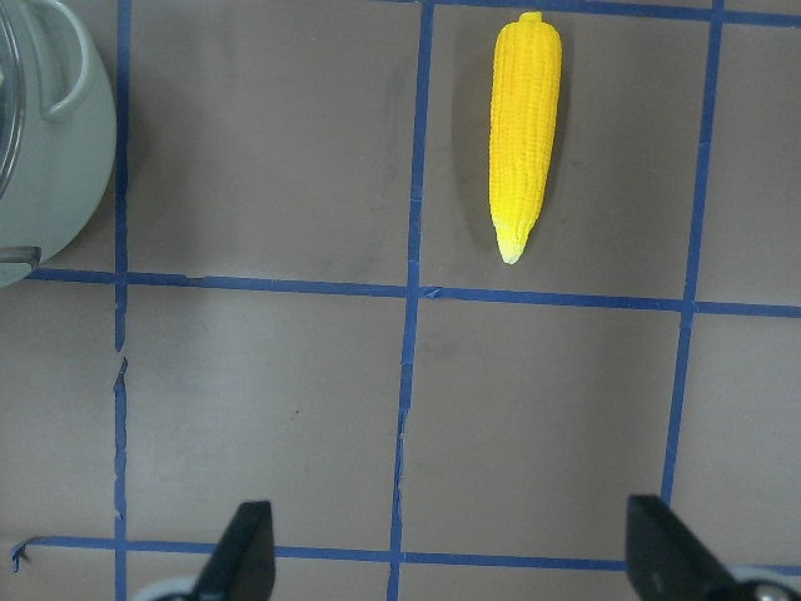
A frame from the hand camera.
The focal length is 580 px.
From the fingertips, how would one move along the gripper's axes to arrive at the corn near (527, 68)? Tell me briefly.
0.077m right, 0.202m up and 0.292m forward from the fingertips.
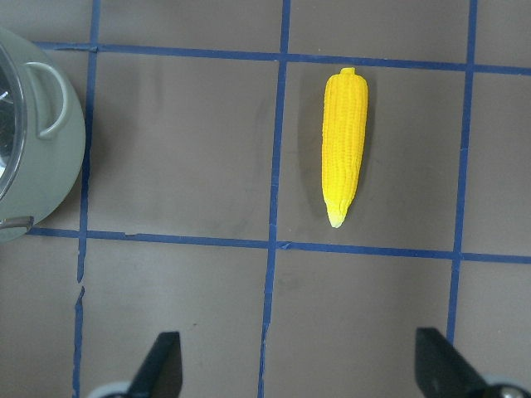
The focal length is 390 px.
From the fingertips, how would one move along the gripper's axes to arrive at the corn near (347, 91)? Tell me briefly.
0.078m right, 0.153m up and 0.303m forward from the fingertips.
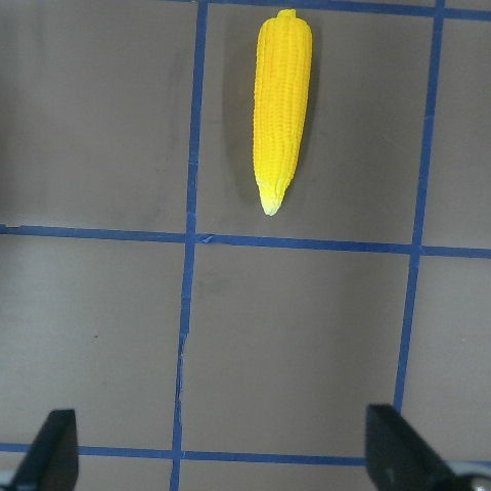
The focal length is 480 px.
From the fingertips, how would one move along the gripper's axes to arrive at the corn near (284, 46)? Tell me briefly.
0.077m right, 0.210m up and 0.293m forward from the fingertips.
